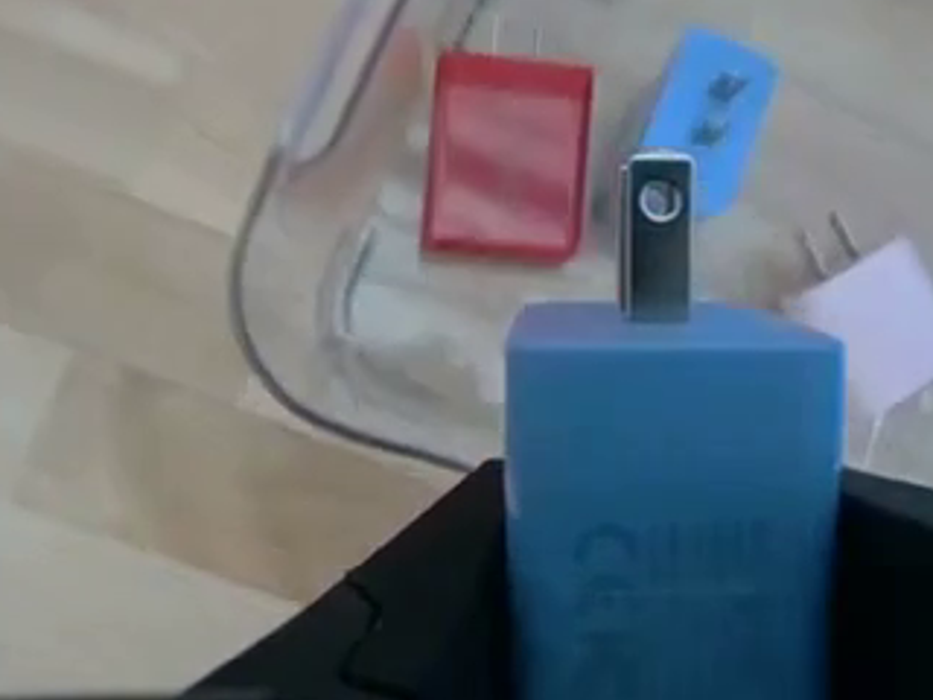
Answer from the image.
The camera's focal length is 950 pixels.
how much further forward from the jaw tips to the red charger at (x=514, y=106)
~7.0 inches
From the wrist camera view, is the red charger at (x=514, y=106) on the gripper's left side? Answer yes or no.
yes
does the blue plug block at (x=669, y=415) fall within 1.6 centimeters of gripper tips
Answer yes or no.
no
